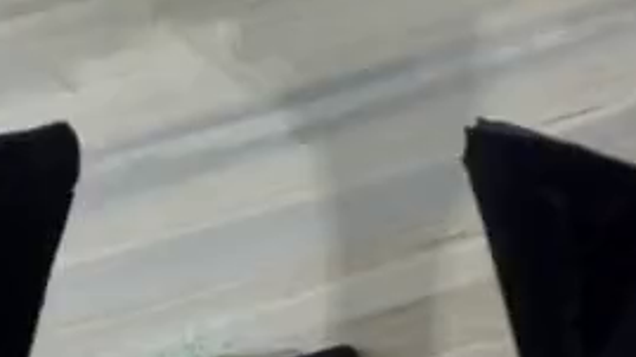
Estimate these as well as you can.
Query: Could you estimate how far the surface at (x=471, y=299) is from the camera?
Result: 0.546 m.
Query: What's the z-distance of the surface at (x=270, y=275) from the camera?
Result: 0.517 m.
Query: Camera distance of the surface at (x=159, y=117)?
Result: 0.473 m.
Query: The surface at (x=159, y=117) to the surface at (x=270, y=275), how far?
Result: 0.117 m.
